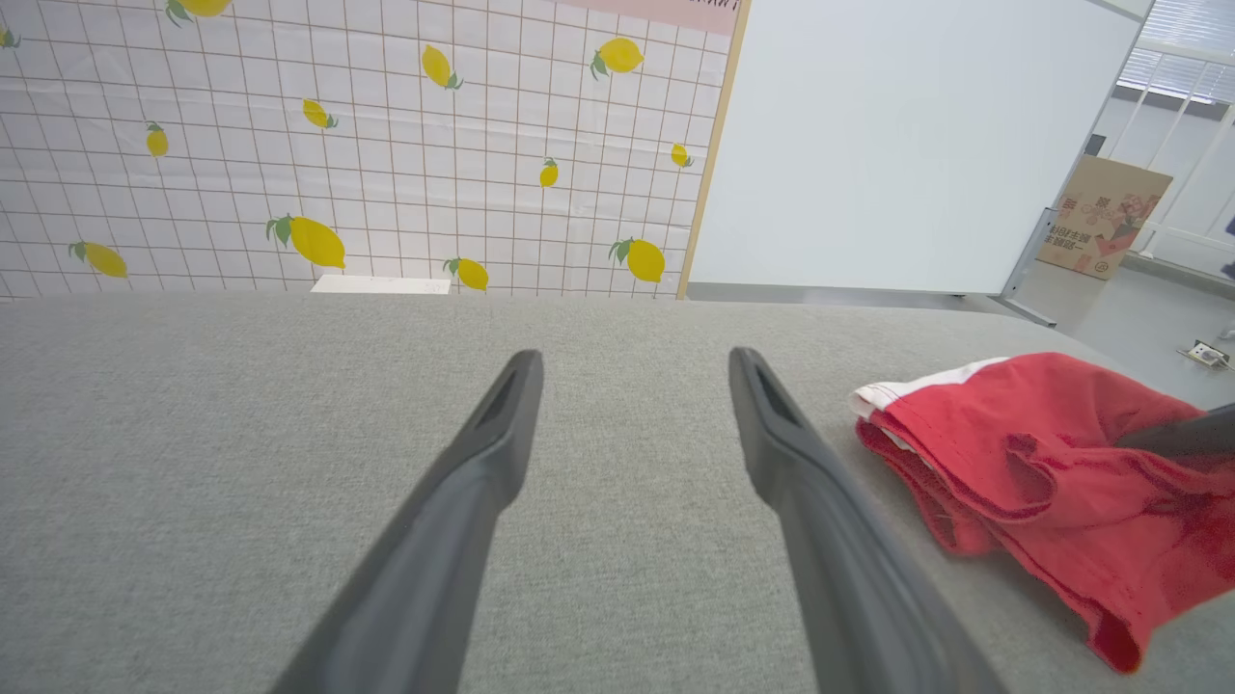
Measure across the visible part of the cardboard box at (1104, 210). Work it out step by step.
True span ≈ 47.5 cm
Endpoints: (1074, 269), (1128, 165)
Span in pixels = √((1128 − 1074)² + (269 − 165)²) = 117 px
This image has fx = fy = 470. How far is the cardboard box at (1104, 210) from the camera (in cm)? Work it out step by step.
Distance from the camera = focal length × true span / span in pixels = 470 × 47.5 / 117 = 190.8 cm
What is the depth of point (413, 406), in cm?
25.4
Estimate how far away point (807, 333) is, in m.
0.412
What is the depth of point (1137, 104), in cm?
214.8
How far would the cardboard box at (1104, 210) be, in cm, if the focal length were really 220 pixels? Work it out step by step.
Distance from the camera = focal length × true span / span in pixels = 220 × 47.5 / 117 = 89.3 cm
